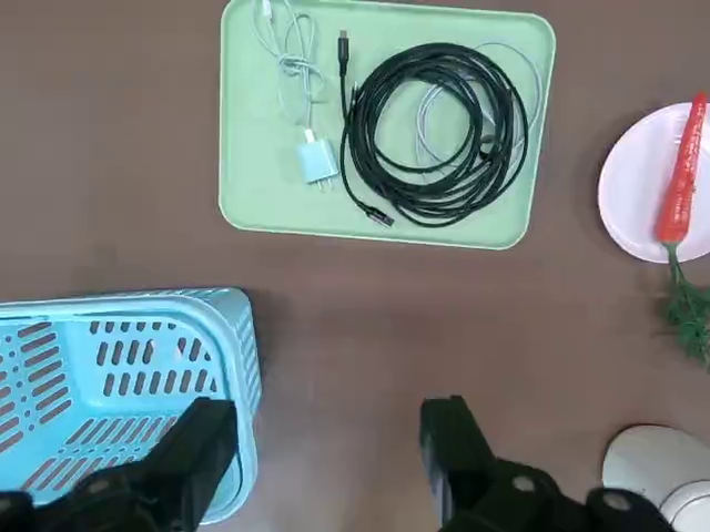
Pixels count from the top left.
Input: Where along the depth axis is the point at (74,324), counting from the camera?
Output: I'd say 572 millimeters.
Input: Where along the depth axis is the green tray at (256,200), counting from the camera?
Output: I'd say 529 millimeters.
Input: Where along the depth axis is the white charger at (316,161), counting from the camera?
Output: I'd say 515 millimeters.
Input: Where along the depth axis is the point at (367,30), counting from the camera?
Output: I'd say 485 millimeters.
